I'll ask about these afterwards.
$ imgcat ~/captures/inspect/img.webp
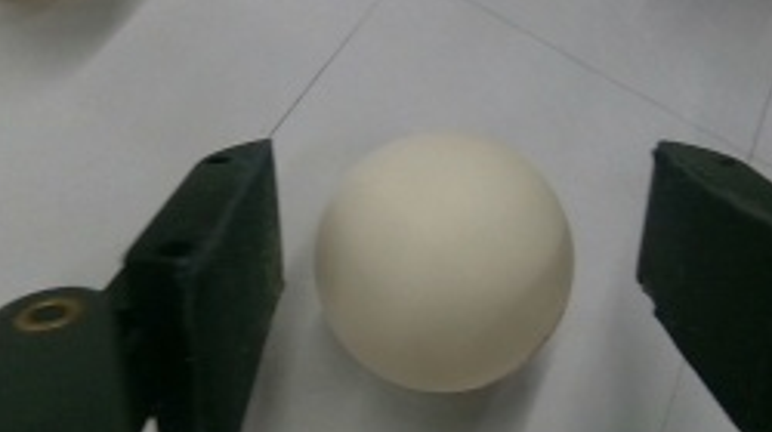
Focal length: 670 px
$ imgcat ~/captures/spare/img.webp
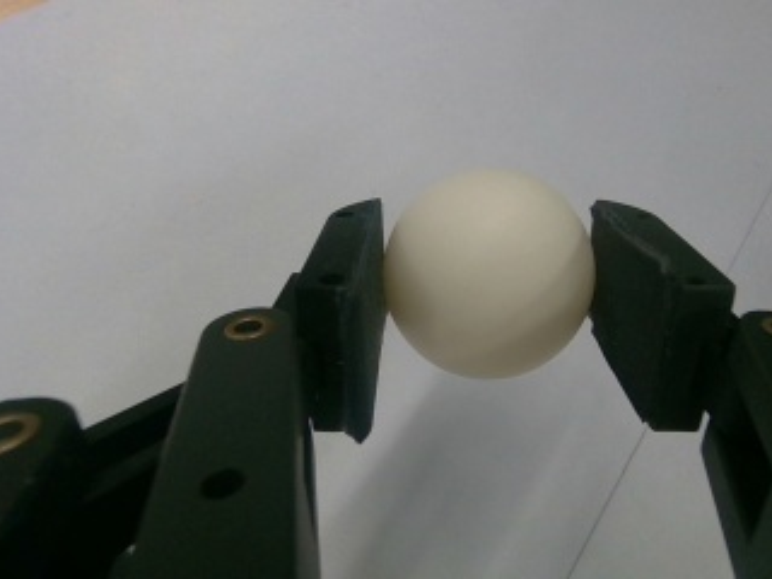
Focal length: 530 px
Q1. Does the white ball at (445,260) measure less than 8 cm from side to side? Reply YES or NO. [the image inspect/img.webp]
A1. YES

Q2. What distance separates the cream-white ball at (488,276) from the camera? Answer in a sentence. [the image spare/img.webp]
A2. The cream-white ball at (488,276) lies at roughly 9.2 cm from the camera.

